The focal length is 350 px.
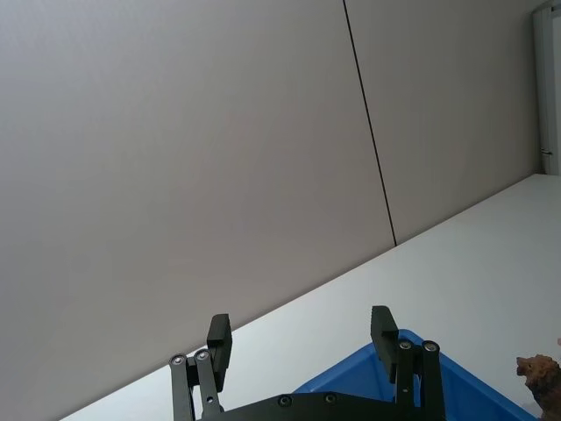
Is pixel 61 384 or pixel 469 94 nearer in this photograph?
pixel 61 384

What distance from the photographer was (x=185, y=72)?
0.48 meters

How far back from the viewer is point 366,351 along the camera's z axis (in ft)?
1.16

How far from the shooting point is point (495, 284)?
500mm

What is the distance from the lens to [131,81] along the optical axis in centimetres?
45.8

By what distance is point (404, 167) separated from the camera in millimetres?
663

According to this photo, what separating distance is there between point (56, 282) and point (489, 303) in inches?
23.14

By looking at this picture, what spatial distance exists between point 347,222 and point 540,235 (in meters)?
0.32

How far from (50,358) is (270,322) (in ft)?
1.03

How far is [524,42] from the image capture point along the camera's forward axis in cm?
72.6

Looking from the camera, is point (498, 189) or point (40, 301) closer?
point (40, 301)

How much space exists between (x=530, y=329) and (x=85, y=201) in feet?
1.92

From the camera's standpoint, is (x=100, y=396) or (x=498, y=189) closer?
(x=100, y=396)

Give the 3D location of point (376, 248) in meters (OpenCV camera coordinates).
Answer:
(0.183, 0.084, 0.671)

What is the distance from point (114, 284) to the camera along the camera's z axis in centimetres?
48.9

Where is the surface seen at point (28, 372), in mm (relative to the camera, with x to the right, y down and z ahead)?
(-343, 226, 463)

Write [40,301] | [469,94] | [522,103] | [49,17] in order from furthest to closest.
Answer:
1. [522,103]
2. [469,94]
3. [40,301]
4. [49,17]

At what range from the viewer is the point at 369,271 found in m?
0.62

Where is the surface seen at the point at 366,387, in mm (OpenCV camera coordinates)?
(88, 189, 356)

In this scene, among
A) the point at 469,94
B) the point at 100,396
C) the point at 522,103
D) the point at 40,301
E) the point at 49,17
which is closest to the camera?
the point at 49,17

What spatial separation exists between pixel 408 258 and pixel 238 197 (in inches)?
12.83

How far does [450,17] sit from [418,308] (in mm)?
535

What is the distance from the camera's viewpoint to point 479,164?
0.74 m
